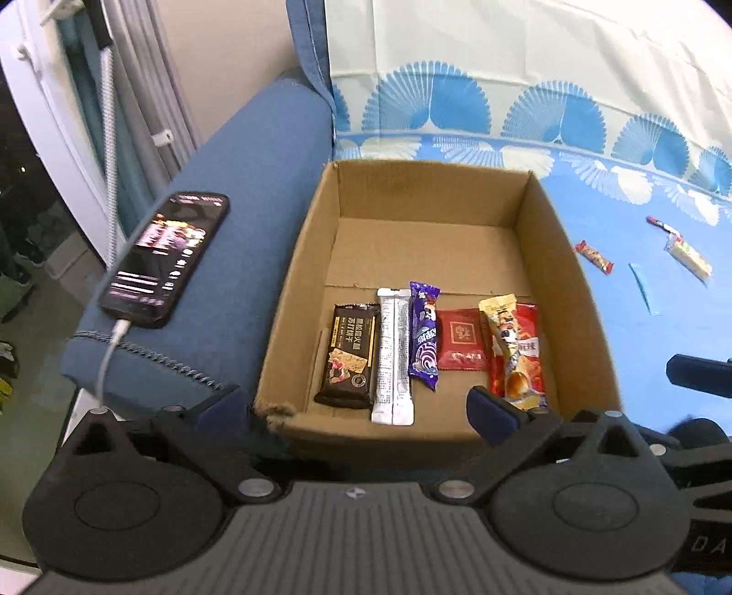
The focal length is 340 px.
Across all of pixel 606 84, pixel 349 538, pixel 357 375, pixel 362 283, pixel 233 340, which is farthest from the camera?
pixel 606 84

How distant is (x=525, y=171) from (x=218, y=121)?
0.88m

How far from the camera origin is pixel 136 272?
25.3 cm

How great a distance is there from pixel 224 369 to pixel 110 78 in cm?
64.2

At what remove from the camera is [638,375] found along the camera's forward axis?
1.101 feet

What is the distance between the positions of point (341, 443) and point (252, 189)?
28.7 cm

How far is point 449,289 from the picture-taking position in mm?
409

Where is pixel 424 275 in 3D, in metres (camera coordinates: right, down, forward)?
(0.083, -0.039, 0.426)

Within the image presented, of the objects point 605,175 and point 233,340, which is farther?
point 605,175

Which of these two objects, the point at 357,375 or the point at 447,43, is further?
the point at 447,43

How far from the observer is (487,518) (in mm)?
50

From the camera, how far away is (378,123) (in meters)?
0.64

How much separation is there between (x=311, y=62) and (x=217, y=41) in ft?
1.24

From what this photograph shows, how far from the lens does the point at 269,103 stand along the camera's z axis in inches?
20.74

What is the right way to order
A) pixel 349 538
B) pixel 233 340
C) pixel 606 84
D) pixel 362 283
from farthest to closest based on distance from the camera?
pixel 606 84 → pixel 362 283 → pixel 233 340 → pixel 349 538

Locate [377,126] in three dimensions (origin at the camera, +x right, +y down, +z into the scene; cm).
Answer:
(3.9, -37.5, 64.1)

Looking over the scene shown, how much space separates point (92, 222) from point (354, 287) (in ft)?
2.99

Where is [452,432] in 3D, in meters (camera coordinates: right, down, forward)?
(0.063, 0.085, 0.212)

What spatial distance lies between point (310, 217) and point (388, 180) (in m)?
0.14

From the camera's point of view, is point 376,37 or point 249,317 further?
point 376,37

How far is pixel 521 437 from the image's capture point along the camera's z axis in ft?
0.25

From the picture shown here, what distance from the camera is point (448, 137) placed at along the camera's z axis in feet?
2.12

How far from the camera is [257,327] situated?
11.71 inches
